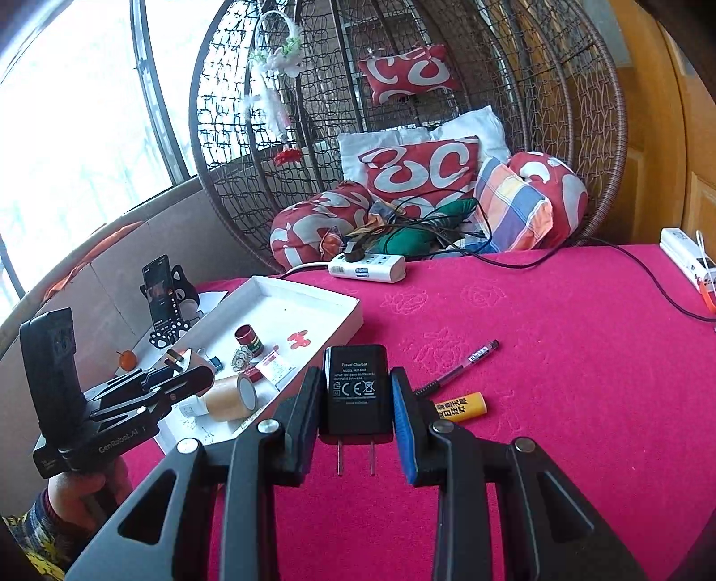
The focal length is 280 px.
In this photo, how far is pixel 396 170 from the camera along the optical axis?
76.4 cm

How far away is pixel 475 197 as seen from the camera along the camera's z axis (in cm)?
63.3

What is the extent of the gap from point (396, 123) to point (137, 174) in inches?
37.41

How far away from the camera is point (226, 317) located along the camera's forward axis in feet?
1.50

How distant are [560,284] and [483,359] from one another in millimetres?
178

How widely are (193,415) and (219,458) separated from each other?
0.29 metres

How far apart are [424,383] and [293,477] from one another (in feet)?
0.74

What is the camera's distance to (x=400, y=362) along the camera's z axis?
303mm

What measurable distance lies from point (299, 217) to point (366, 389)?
1.777 feet

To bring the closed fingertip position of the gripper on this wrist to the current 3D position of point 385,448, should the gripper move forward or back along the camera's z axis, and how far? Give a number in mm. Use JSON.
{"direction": "forward", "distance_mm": 95}

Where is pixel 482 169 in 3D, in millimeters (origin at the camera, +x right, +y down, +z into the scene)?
(332, -346, 604)

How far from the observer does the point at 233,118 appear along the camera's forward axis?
602 millimetres

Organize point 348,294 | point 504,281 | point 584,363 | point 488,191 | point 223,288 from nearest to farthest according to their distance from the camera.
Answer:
1. point 584,363
2. point 504,281
3. point 348,294
4. point 488,191
5. point 223,288

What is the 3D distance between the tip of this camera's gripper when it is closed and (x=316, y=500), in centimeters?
15.9

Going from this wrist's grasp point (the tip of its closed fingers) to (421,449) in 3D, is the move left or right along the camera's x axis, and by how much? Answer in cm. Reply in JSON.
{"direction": "right", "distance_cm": 1.8}

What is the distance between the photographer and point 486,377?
0.25 metres

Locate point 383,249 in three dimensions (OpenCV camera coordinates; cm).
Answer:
(5.9, -11.0, 56.5)

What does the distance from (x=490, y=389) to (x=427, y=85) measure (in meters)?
0.91

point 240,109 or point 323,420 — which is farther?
point 240,109

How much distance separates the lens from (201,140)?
522mm

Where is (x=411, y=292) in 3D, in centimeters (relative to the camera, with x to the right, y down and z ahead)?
(8.2, -1.3, 39.9)

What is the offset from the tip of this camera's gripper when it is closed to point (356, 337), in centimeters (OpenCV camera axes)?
(0.1, 1.0, 22.8)

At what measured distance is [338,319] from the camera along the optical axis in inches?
15.39

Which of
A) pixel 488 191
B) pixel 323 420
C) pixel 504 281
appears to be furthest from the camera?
pixel 488 191

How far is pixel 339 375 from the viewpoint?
0.11 m

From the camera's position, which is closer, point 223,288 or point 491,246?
point 491,246
